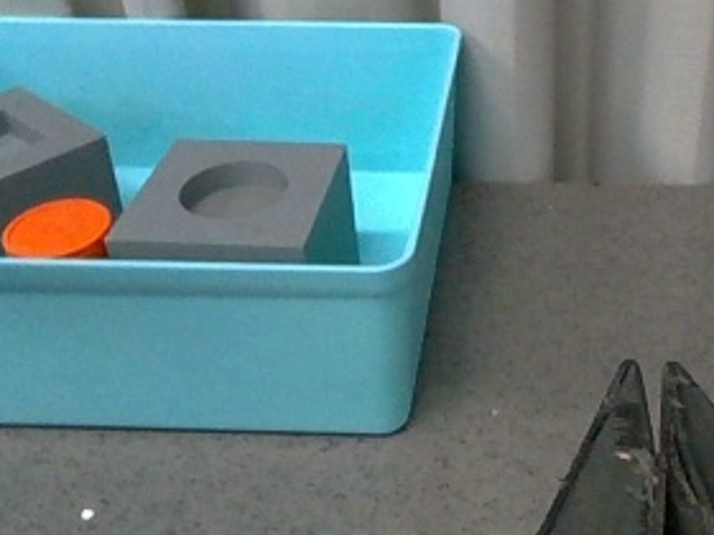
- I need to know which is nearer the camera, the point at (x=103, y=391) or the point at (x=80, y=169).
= point at (x=103, y=391)
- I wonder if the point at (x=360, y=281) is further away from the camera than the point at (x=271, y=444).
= no
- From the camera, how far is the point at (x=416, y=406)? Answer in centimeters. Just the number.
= 48.1
